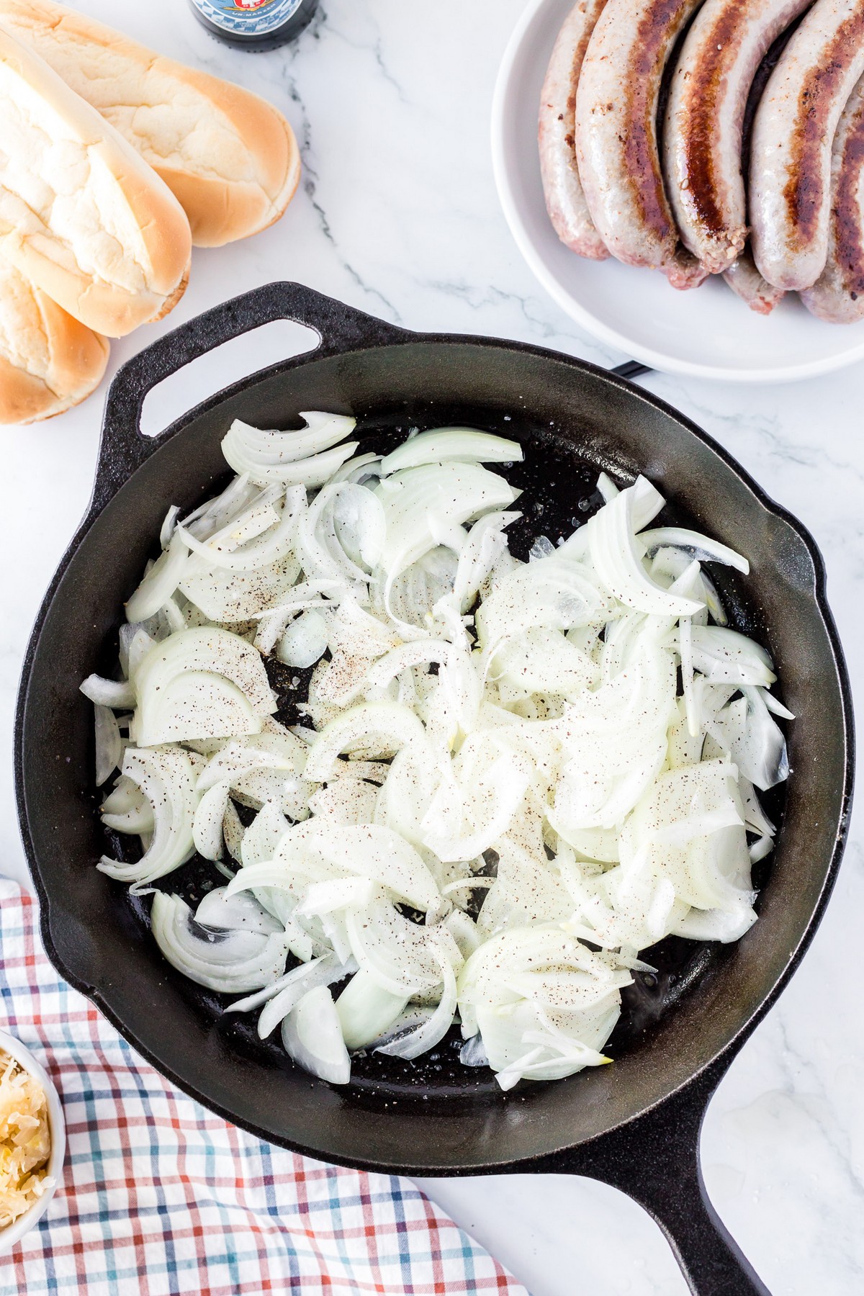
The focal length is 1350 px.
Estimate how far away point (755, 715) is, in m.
0.546
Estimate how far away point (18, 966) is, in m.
0.560
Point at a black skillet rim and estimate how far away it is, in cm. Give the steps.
Location: (726, 459)
Edge pixels: (240, 1127), (648, 394)
Apparent size = √((648 - 240)² + (1127 - 394)²) = 839 px
Actual size ≈ 31.5 cm
Depth = focal length · actual size / apparent size = 1350 · 31.5 / 839 = 50.7 cm
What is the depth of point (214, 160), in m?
0.522
